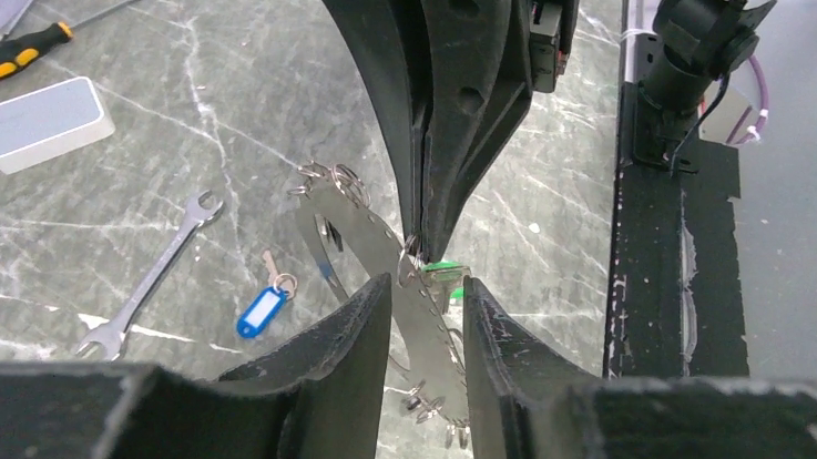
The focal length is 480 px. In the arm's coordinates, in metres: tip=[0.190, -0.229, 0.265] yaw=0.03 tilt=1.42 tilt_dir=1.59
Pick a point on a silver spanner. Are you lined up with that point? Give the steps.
Silver spanner: pixel (110, 334)
Where the gripper would land, going straight down: (428, 417)
Gap right in the image ~ -0.256 m
Gap up in the image ~ 0.058 m
Image right, in the arm's axes = (cos(yaw), sin(yaw)) = (cos(0.03), sin(0.03)) = (1.000, 0.030)
Image up, in the arm's axes = (-sin(yaw), cos(yaw)) = (-0.030, 1.000)
Move = gap right * image right + gap up * image up = -0.256 * (1.000, 0.030) + 0.058 * (-0.030, 1.000) = (-0.258, 0.050) m
Goal = tip + move = (0.190, -0.229) + (-0.258, 0.050) = (-0.068, -0.179) m
Distance to move = sqrt((-0.258)**2 + 0.050**2) = 0.263 m
Lined up (within 0.02 m)? 0.263 >= 0.02, so no
